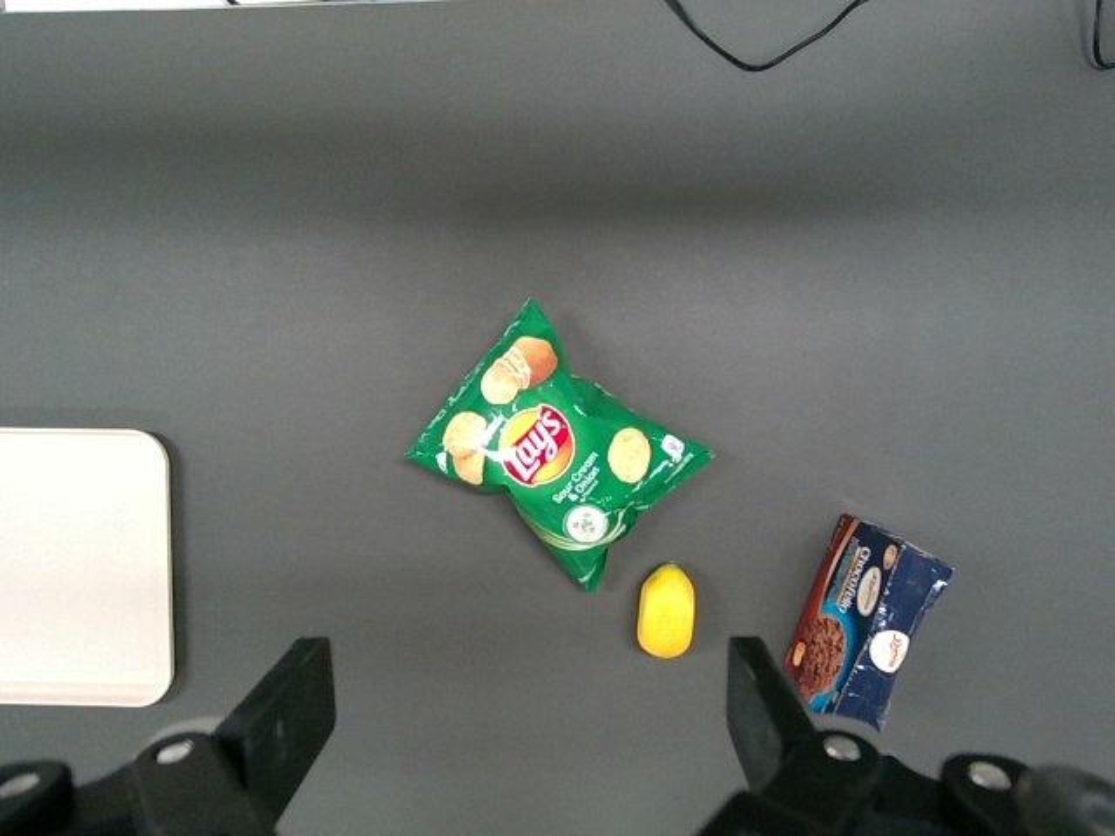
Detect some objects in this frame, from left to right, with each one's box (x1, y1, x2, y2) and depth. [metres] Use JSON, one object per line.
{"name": "green chip bag", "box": [408, 300, 713, 590], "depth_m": 0.553}
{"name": "yellow oval object", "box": [638, 563, 695, 658], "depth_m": 0.580}

